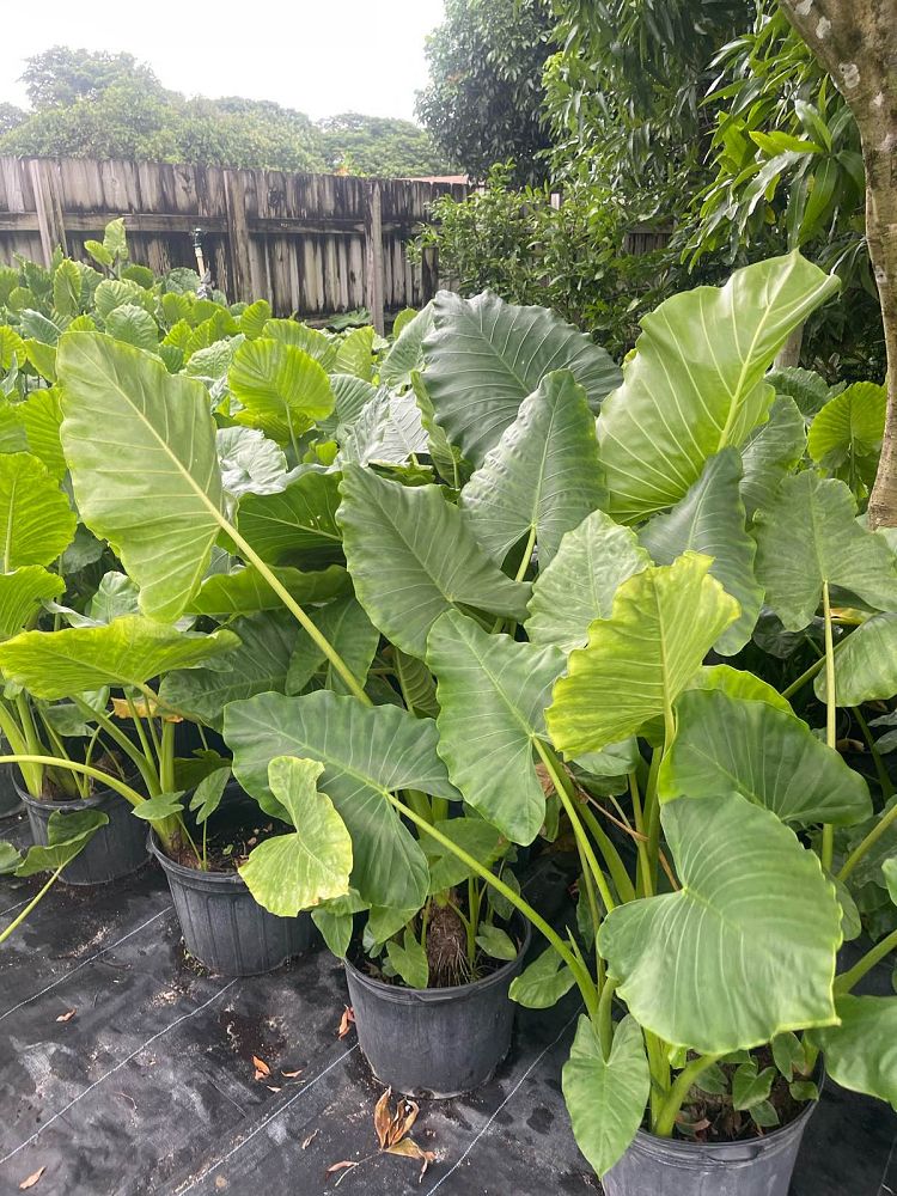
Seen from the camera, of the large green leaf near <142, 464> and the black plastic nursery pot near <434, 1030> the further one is the black plastic nursery pot.
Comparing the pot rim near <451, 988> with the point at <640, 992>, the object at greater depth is the pot rim near <451, 988>.
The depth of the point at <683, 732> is 137 centimeters.
